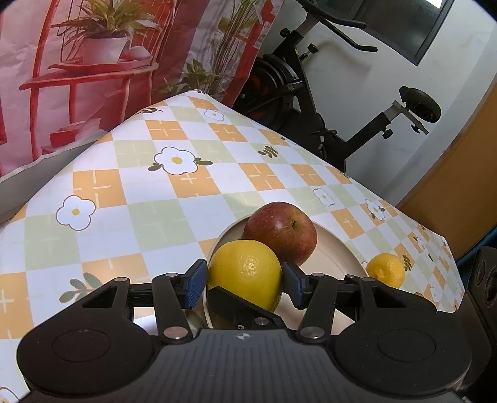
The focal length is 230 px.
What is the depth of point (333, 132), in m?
0.80
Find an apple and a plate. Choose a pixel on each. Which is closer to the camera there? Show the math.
Apple: pixel (281, 232), depth ~ 18.4 cm
Plate: pixel (335, 251), depth ~ 25.5 cm
Compare the depths: 18.4 < 25.5
Answer: apple
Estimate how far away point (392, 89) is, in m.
0.91
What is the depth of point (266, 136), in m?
0.42
